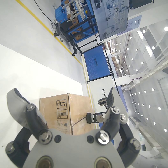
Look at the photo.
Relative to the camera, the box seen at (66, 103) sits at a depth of 285 millimetres.
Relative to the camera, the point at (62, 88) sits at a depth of 545 millimetres.
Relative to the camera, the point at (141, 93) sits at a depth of 5889 millimetres.
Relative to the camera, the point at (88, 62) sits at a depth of 3612 millimetres.
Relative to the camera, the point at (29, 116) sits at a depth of 64 millimetres.
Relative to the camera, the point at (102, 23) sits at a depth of 2054 millimetres.
